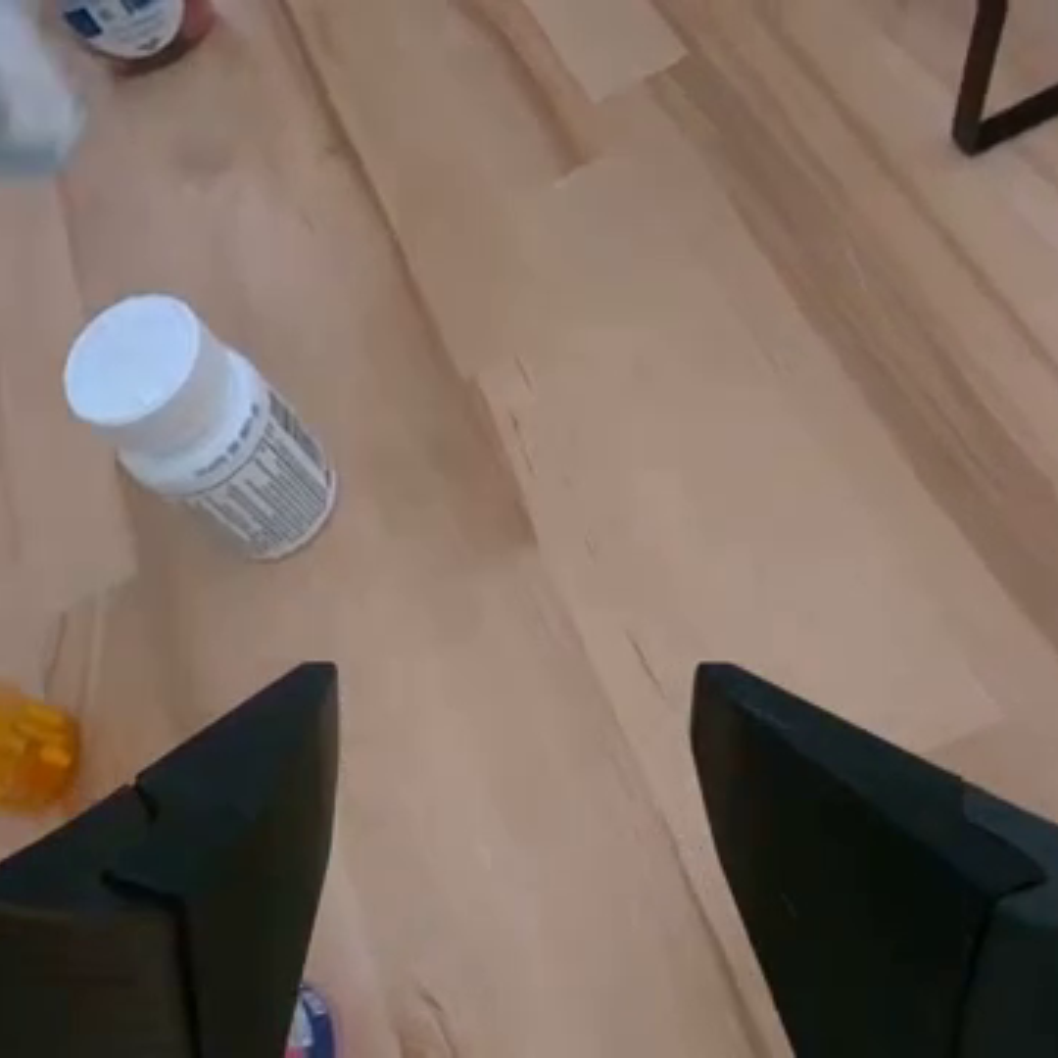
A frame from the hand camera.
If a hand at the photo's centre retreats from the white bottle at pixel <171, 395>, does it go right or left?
right
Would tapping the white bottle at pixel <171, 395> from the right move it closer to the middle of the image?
no
